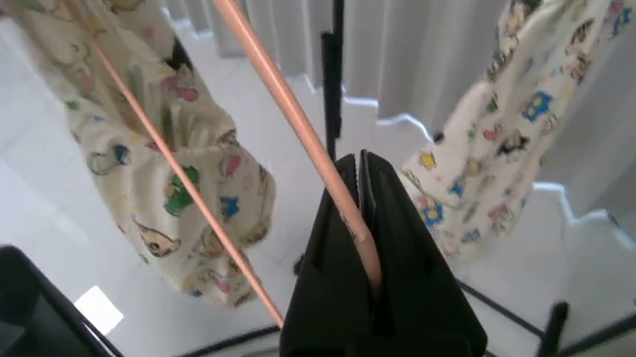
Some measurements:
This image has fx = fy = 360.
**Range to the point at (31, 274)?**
16.0 in

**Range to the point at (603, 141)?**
40.4 in

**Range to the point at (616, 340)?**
38.9 in

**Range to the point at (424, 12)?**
46.7 in

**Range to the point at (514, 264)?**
44.8 in

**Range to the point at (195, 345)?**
40.9 in

